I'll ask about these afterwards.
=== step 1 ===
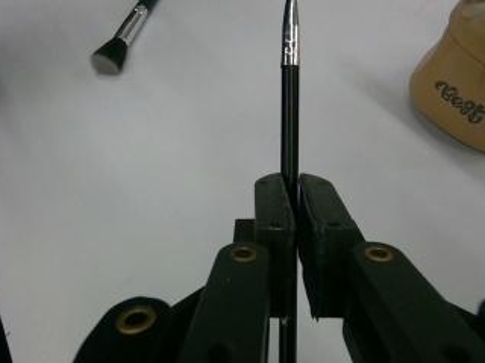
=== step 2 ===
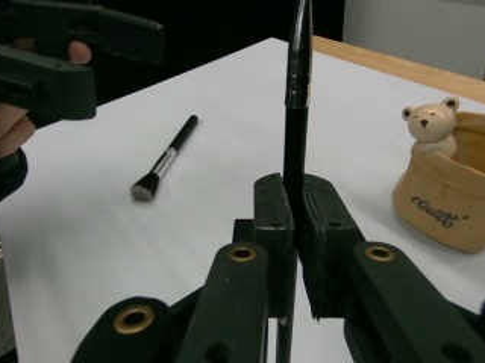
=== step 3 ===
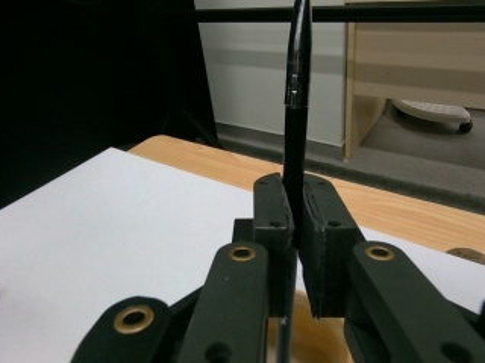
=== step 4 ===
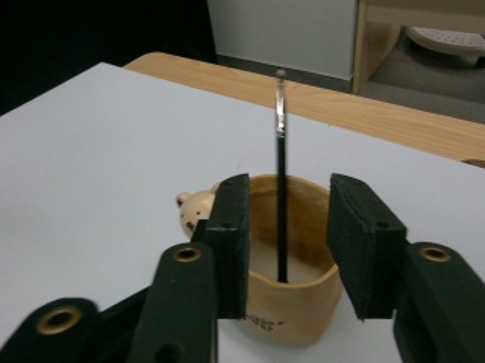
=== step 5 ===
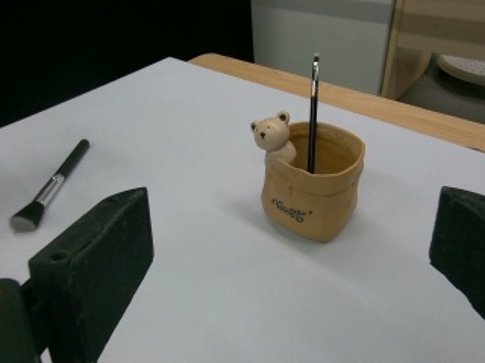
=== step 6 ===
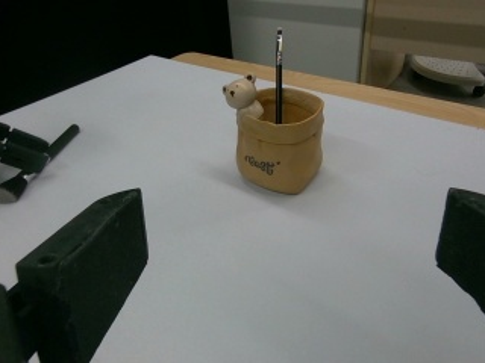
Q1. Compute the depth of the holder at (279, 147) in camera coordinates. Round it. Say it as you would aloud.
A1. Twenty-eight centimetres

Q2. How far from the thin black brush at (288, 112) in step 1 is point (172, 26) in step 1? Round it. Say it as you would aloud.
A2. Twenty-five centimetres

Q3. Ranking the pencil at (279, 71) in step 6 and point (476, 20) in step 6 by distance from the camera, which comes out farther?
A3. Point (476, 20) in step 6

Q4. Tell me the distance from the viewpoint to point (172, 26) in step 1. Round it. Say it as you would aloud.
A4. Thirty centimetres

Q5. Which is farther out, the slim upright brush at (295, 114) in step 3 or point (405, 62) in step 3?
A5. Point (405, 62) in step 3

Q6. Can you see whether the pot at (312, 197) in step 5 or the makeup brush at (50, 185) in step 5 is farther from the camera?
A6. The makeup brush

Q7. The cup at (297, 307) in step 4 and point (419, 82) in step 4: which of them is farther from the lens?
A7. Point (419, 82) in step 4

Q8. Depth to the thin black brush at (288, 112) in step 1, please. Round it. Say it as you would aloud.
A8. Nine centimetres

